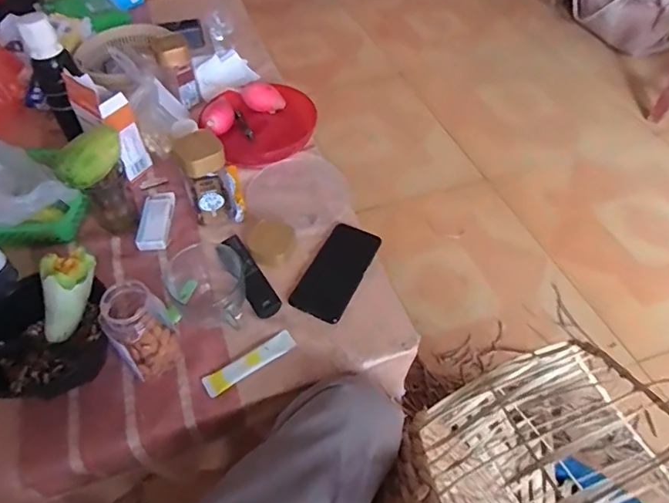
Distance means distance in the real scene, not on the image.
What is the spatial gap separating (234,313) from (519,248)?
35.99 inches

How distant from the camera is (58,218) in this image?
2.273 ft

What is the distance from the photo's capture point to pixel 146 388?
60.0cm

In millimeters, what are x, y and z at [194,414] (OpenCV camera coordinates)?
(-168, 193, 583)

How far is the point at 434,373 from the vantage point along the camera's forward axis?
107.8 centimetres

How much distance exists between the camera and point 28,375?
22.04 inches

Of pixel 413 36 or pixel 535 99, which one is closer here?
pixel 535 99

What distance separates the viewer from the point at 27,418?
0.566 meters

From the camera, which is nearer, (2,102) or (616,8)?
(2,102)

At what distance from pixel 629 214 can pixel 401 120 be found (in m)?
0.681

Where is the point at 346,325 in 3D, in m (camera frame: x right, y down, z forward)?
(0.014, 0.095, 0.654)

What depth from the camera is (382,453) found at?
0.541 meters

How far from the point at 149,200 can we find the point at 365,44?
4.268 feet

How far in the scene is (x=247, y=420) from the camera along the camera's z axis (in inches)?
25.45

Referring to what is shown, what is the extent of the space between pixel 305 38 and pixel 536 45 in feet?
2.806

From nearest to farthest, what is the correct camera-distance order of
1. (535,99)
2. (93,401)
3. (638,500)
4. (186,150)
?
(93,401), (186,150), (638,500), (535,99)

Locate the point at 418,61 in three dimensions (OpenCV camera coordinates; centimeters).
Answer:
(30.5, -69.5, 175.8)

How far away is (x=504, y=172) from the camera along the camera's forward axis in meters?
1.439

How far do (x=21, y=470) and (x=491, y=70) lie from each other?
5.748ft

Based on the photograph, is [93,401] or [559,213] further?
[559,213]

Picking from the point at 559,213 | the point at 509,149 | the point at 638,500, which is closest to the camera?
the point at 638,500

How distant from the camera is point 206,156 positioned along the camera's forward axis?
0.662 meters

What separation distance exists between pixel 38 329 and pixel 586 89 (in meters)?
1.754
